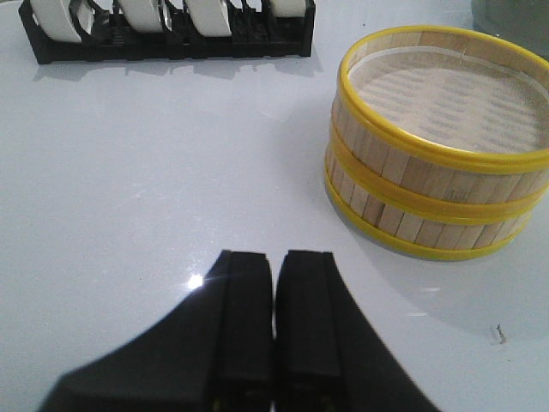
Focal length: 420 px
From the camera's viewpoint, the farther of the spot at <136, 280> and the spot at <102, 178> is the spot at <102, 178>.
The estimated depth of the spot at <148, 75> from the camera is 60.4 cm.
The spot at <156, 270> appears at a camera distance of 38.2 cm.
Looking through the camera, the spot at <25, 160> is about 47.2 cm away.
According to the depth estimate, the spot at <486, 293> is 38.1 cm from the camera.
